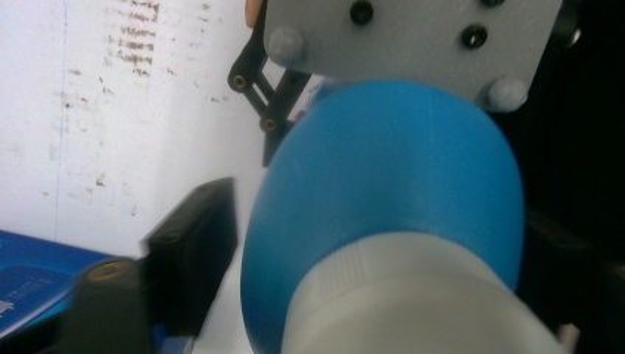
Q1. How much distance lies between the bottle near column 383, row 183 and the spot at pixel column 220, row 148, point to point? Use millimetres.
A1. Straight line: 258 mm.

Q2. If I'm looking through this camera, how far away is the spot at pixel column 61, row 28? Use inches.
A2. Around 10.8 in.

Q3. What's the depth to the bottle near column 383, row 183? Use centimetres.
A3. About 6.6 cm from the camera.

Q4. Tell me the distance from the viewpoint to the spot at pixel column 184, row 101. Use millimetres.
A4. Roughly 290 mm.

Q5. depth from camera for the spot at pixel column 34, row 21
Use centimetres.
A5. 27.4 cm.

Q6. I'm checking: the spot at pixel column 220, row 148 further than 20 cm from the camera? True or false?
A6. true

